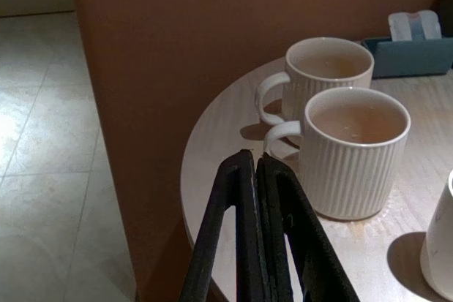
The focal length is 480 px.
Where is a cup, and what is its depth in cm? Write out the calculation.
Location: (353, 127)
Edges: (310, 99), (389, 193)
Span in pixels = √((389 - 310)² + (193 - 99)²) = 123 px
Real span ≈ 11.5 cm
Distance from the camera = focal length · real span / span in pixels = 480 · 11.5 / 123 = 44.9 cm
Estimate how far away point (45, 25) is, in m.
2.478
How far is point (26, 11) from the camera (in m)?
2.603
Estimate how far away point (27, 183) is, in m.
1.596
